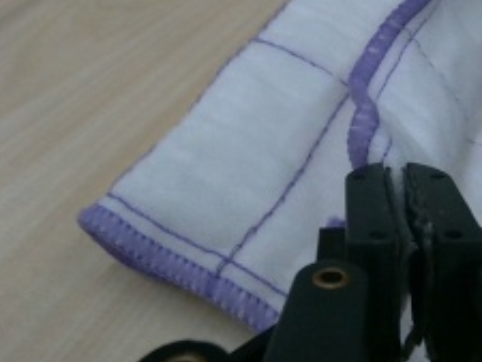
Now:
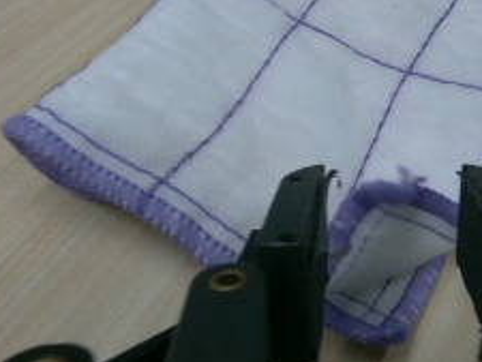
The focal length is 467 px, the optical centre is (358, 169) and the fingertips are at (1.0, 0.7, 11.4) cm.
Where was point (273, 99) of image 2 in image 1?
[333, 165]
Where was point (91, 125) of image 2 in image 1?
[158, 209]
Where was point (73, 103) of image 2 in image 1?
[141, 189]
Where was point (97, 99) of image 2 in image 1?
[163, 182]
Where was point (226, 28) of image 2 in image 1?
[284, 98]
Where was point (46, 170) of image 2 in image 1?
[117, 250]
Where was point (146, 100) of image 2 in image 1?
[210, 178]
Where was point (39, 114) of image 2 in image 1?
[110, 203]
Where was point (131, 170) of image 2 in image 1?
[198, 251]
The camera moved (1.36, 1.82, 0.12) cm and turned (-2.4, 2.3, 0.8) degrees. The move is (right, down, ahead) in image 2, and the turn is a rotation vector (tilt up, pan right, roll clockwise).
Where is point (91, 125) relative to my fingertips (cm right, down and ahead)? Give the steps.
Match in image 1: (158, 209)
Lens distortion: small
Corrected for the turn = (158, 209) rotated by (2.4, -2.3, -0.8) degrees = (136, 193)
Disparity in y = 193 - 125 = 68 px
Pixels from centre = 193 - 169 = 24 px
Depth = (focal length * move down - pixels from centre * move ahead) / disparity = (467 * 1.82 - 24 * 0.12) / 68 = (849.94 - 2.88) / 68 = 847.06 / 68 = 12.5 cm
Right of the camera = (x - centre x) * depth / focal length = (91 - 358) * 12.5 / 467 = -7.1 cm
Down from the camera = (y - centre y) * depth / focal length = (125 - 169) * 12.5 / 467 = -1.2 cm
From the fingertips = (right, down, depth) - fingertips = (-7.1, -1.2, 12.5) - (1.0, 0.7, 11.4) = (-8.1, -1.9, 1.1) cm
Between the fingers? no
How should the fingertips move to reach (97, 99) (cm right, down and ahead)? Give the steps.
Match in image 1: (163, 182)
Lens distortion: small
Corrected for the turn = (163, 182) rotated by (2.4, -2.3, -0.8) degrees = (141, 165)
Disparity in y = 165 - 99 = 66 px
Pixels from centre = 165 - 169 = -4 px
Depth = (focal length * move down - pixels from centre * move ahead) / disparity = (467 * 1.82 - (-4) * 0.12) / 66 = (849.94 - (-0.48)) / 66 = 850.42 / 66 = 12.9 cm
Right of the camera = (x - centre x) * depth / focal length = (97 - 358) * 12.9 / 467 = -7.2 cm
Down from the camera = (y - centre y) * depth / focal length = (99 - 169) * 12.9 / 467 = -1.9 cm
From the fingertips = (right, down, depth) - fingertips = (-7.2, -1.9, 12.9) - (1.0, 0.7, 11.4) = (-8.2, -2.6, 1.5) cm
Between the fingers? no
